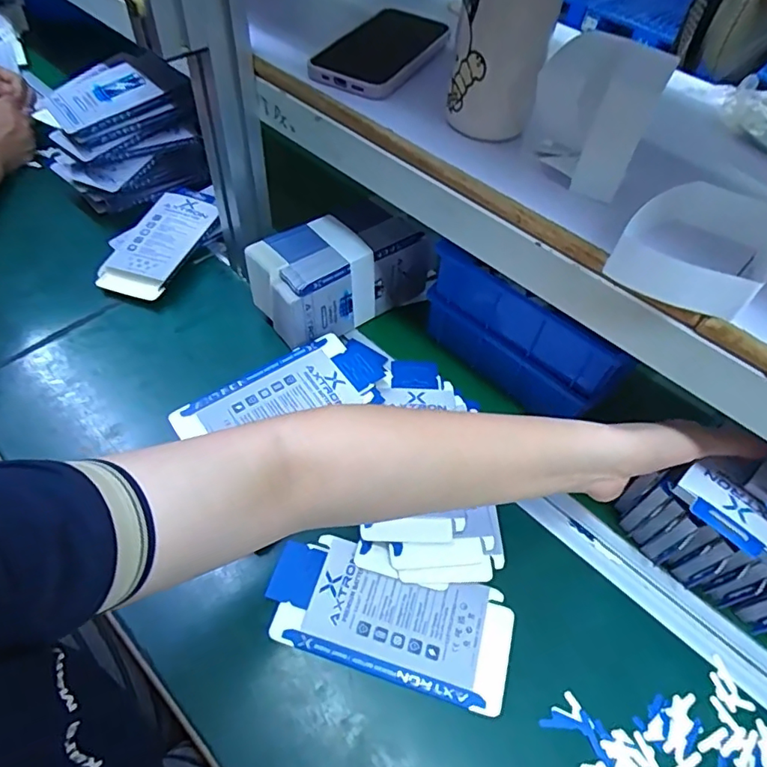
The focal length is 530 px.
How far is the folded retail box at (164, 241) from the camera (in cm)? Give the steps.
Opposite edges: (193, 192), (118, 294)
Physical size: about 14.9 cm
Size in the image = sqrt((193 - 118)^2 + (294 - 192)^2) = 127 px
Distance from the camera = focal length * physical size / size in the image = 530 * 14.9 / 127 = 62.2 cm
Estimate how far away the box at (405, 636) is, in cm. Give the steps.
Opposite edges: (272, 576), (509, 660)
Physical size: about 19.8 cm
Size in the image = sqrt((509 - 272)^2 + (660 - 576)^2) = 251 px
Distance from the camera = focal length * physical size / size in the image = 530 * 19.8 / 251 = 41.8 cm
